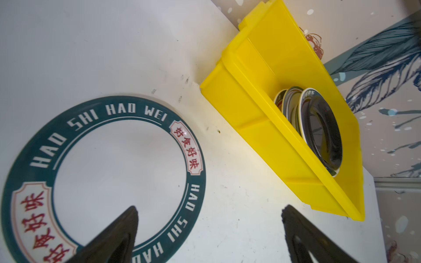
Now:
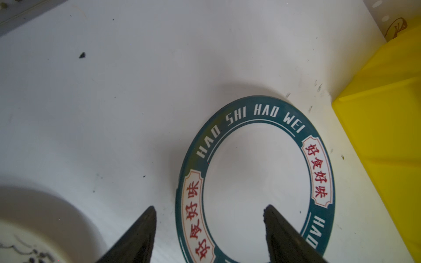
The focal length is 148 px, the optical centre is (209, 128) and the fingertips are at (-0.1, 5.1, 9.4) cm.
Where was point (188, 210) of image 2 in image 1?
[27, 223]
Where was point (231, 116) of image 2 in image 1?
[76, 121]
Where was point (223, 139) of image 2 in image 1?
[74, 144]
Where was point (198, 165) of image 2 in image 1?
[38, 175]
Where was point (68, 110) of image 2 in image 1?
out of view
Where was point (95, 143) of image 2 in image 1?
out of view
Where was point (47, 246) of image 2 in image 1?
out of view
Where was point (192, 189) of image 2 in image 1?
[32, 201]
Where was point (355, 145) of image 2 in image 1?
[227, 119]
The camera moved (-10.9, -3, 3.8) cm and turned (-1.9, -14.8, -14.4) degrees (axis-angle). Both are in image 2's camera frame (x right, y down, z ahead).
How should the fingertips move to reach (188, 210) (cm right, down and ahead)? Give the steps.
Same point in image 1: (27, 223)
Lens distortion: small
Corrected for the turn = (27, 223) rotated by (1.9, 14.8, 14.4) degrees = (91, 163)
Parallax in x = 91 - 188 = -97 px
Pixels from centre = 91 - 209 = -118 px
Depth = (focal length · move right - pixels from centre · move ahead) / parallax = (148 · (-10.9) - (-118) · 3.8) / (-97) = (-1613.2 - (-448.4)) / (-97) = -1164.8 / (-97) = 12.0 cm
Right of the camera ≈ -1.8 cm
Down from the camera ≈ 6.2 cm
Offset = (right, down, depth) - fingertips = (-1.8, 6.2, 12.0) - (-0.1, 5.1, 9.4) = (-1.7, 1.1, 2.6) cm
Would the fingertips close on that exact spot? no
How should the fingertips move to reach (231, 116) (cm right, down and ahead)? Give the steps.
Same point in image 1: (76, 121)
Lens distortion: small
Corrected for the turn = (76, 121) rotated by (1.9, 14.8, 14.4) degrees = (138, 94)
Parallax in x = 138 - 231 = -93 px
Pixels from centre = 138 - 209 = -71 px
Depth = (focal length · move right - pixels from centre · move ahead) / parallax = (148 · (-10.9) - (-71) · 3.8) / (-93) = (-1613.2 - (-269.8)) / (-93) = -1343.4 / (-93) = 14.4 cm
Right of the camera = (x - centre x) · depth / focal length = (231 - 209) · 14.4 / 148 = 2.1 cm
Down from the camera = (y - centre y) · depth / focal length = (116 - 128) · 14.4 / 148 = -1.2 cm
Offset = (right, down, depth) - fingertips = (2.1, -1.2, 14.4) - (-0.1, 5.1, 9.4) = (2.2, -6.3, 5.0) cm
Would the fingertips close on that exact spot? no
